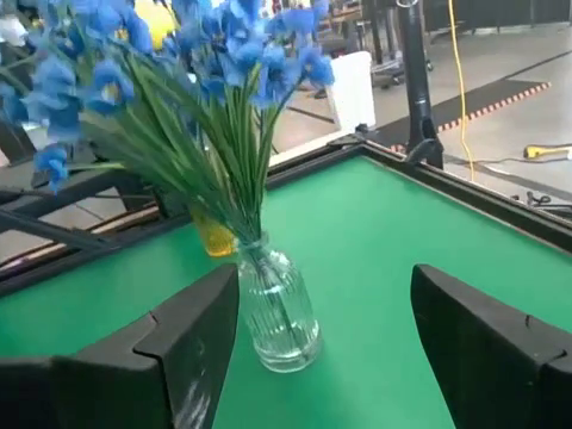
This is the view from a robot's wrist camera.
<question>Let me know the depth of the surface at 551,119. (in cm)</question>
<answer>289.1 cm</answer>
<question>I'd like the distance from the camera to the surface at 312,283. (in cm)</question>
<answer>47.2 cm</answer>
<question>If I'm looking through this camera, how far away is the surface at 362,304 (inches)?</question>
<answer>16.5 in</answer>
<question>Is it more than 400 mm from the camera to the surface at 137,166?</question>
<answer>no</answer>
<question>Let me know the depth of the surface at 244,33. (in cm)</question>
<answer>20.9 cm</answer>
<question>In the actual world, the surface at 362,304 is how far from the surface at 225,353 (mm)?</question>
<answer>347 mm</answer>
